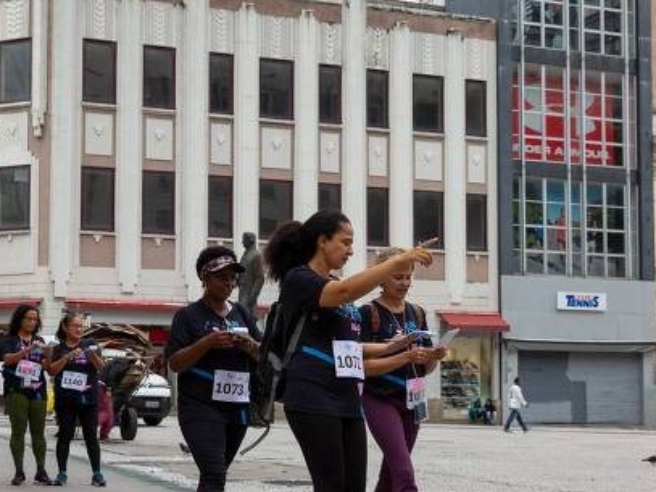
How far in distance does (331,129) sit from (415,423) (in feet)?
113

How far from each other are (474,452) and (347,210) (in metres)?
20.7

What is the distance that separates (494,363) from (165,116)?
40.1 ft

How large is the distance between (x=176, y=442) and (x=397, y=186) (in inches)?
880

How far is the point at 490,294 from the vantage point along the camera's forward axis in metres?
43.8

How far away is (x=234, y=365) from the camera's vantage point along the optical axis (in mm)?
8076

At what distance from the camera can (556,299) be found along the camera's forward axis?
4405 centimetres

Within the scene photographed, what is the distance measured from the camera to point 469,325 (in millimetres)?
42435

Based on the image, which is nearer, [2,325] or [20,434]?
[20,434]

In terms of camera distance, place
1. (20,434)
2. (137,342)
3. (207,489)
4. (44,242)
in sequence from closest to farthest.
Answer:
(207,489), (20,434), (137,342), (44,242)

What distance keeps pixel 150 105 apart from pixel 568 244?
13.6 meters

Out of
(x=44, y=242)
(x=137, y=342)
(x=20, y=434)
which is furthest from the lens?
(x=44, y=242)

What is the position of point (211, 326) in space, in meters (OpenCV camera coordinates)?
(-0.64, 0.45, 8.07)

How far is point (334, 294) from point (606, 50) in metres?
40.6

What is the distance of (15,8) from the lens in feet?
133

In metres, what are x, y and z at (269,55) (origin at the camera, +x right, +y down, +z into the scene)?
(-1.68, -5.52, 42.12)

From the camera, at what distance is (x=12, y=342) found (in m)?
13.9

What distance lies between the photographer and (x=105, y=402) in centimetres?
2090

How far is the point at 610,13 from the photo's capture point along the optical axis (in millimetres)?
45975

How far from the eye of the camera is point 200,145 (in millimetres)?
40947

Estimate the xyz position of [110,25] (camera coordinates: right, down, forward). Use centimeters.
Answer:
(-610, -619, 4066)

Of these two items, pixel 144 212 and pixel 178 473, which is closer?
pixel 178 473

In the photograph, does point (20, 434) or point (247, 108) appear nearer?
point (20, 434)
